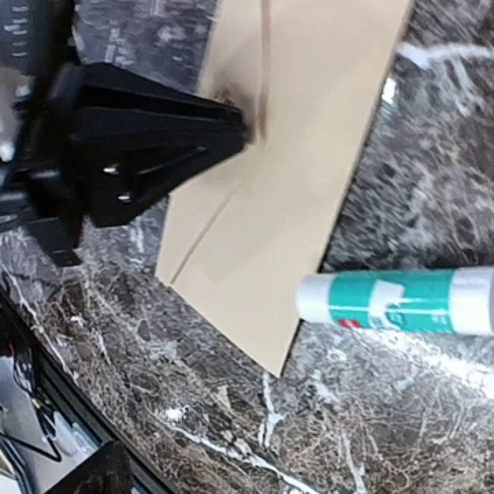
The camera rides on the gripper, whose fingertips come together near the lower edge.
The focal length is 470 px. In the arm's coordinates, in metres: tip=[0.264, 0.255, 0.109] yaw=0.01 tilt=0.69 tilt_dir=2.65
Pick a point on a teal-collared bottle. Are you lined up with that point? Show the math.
Teal-collared bottle: pixel (461, 300)
Spot straight below the gripper: (466, 336)
Gap right in the image ≈ 0.004 m
Gap up in the image ≈ 0.021 m
Image right, in the arm's axes = (cos(yaw), sin(yaw)) = (cos(0.01), sin(0.01)) = (1.000, 0.010)
Image up, in the arm's axes = (-sin(yaw), cos(yaw)) = (-0.010, 1.000)
Move = gap right · image right + gap up · image up = 0.004 · (1.000, 0.010) + 0.021 · (-0.010, 1.000) = (0.004, 0.021) m
New position = tip + move = (0.264, 0.255) + (0.004, 0.021) = (0.268, 0.276) m
Distance to move = √(0.004² + 0.021²) = 0.021 m
Lined up (within 0.02 m)? 0.021 ≥ 0.02, so no
